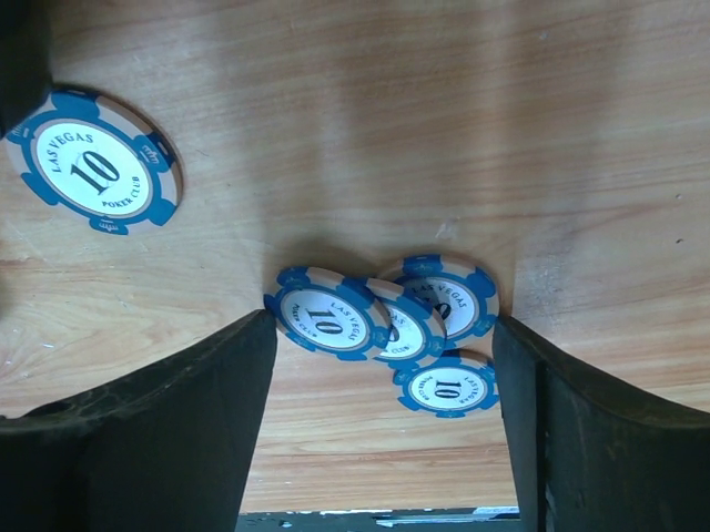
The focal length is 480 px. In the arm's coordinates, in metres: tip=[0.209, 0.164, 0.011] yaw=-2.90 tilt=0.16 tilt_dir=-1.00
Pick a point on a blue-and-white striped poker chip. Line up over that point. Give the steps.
Blue-and-white striped poker chip: pixel (332, 318)
Going straight down, the gripper lands at: (382, 320)
Error right in the image ≈ -0.012 m
Error up in the image ≈ 0.012 m
Image right, in the arm's axes = (cos(yaw), sin(yaw)) = (cos(-2.90), sin(-2.90)) = (-0.971, -0.239)
Image up, in the arm's axes = (-sin(yaw), cos(yaw)) = (0.239, -0.971)
Move = error right × image right + error up × image up = -0.012 × (-0.971, -0.239) + 0.012 × (0.239, -0.971) = (0.015, -0.009) m
Target = tip + move = (0.209, 0.164) + (0.015, -0.009) = (0.224, 0.155) m
Length of the move = √(0.015² + (-0.009)²) = 0.017 m
Lined up before the move (within 0.02 m)? 0.017 < 0.02, so yes
